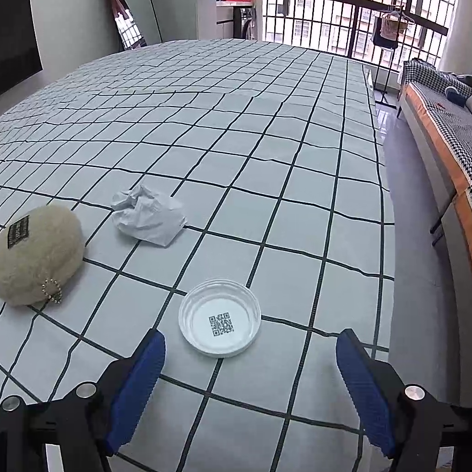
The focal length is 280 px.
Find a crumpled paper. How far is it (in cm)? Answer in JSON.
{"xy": [148, 215], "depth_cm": 16.2}
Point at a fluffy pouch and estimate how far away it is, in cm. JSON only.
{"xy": [36, 261], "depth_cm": 12.1}
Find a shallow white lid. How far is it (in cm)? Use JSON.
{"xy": [220, 318], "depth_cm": 14.4}
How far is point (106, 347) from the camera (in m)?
0.131
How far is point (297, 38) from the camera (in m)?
2.639
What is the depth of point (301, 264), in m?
0.166
